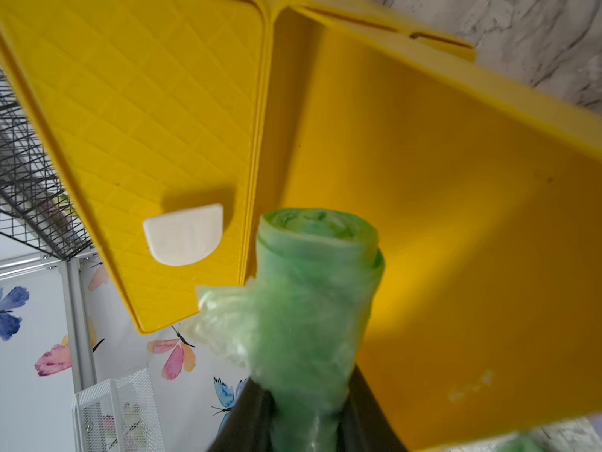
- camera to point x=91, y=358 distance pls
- 53.0 cm.
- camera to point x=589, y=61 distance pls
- 13.0 cm.
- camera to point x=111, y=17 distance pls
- 6.8 cm.
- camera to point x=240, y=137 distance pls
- 11.4 cm.
